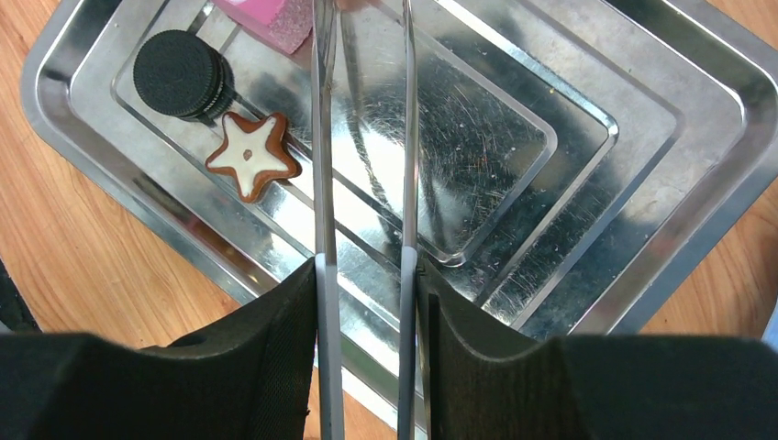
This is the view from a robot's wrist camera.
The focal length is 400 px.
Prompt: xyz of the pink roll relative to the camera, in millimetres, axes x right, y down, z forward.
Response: -49, -90, 177

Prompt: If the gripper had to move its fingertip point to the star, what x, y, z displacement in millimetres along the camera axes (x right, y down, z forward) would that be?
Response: -64, -51, 58

